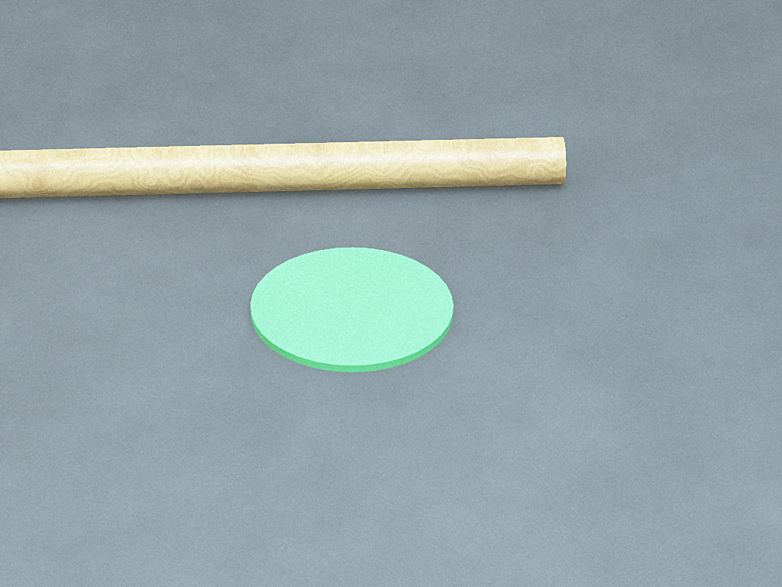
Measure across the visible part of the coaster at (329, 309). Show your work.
True size: about 9.9 cm
Edges: (250, 309), (452, 309)
Apparent size = 452 - 250 = 202 px
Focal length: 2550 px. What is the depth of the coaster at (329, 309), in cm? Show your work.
Distance = focal length * true size / apparent size = 2550 * 9.9 / 202 = 125.0 cm
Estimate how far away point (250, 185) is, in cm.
133.0
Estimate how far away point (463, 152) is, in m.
1.333
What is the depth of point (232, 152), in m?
1.328
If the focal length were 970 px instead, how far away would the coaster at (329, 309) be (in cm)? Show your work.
Distance = focal length * true size / apparent size = 970 * 9.9 / 202 = 47.5 cm
